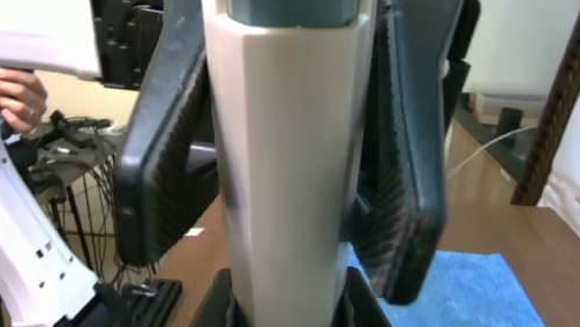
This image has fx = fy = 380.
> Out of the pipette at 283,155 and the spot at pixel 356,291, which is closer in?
pipette at 283,155
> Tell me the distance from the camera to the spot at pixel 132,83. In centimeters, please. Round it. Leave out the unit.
22
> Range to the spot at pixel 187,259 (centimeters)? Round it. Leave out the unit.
67
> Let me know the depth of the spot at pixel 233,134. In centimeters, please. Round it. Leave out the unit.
6
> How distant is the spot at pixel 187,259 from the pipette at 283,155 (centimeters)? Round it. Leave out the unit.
66
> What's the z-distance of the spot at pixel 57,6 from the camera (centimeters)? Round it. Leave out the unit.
23
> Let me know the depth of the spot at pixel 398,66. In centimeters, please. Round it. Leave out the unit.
7
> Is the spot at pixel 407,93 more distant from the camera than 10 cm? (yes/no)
No.
